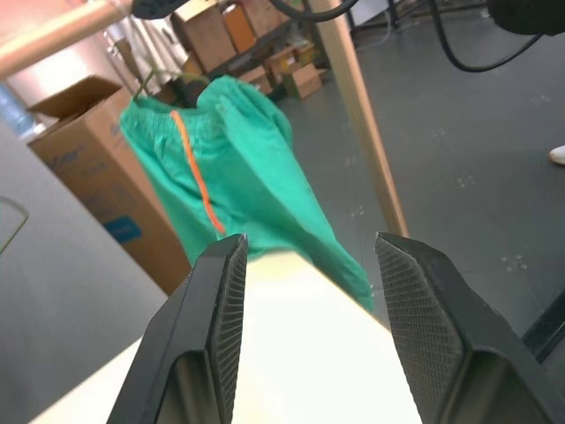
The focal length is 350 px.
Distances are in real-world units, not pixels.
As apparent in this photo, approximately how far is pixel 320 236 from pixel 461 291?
12.24 inches

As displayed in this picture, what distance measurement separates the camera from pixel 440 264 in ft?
0.250

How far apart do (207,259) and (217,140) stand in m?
0.293

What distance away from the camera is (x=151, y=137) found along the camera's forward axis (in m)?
0.379

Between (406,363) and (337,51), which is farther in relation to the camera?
(337,51)

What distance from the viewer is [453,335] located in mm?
61

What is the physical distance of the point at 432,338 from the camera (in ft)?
0.226

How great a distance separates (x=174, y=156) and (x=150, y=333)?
1.104ft

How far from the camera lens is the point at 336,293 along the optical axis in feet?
1.069

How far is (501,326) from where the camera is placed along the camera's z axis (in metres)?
0.061

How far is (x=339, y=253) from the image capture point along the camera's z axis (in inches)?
15.27

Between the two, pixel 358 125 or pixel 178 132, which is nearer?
pixel 178 132

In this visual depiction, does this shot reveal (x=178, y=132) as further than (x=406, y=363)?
Yes

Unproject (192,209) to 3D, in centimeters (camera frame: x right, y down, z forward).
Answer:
(-10.0, -0.4, 38.6)

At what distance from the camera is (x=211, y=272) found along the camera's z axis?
0.076 meters

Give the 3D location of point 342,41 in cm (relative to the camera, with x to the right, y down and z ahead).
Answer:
(9.6, -27.3, 54.9)
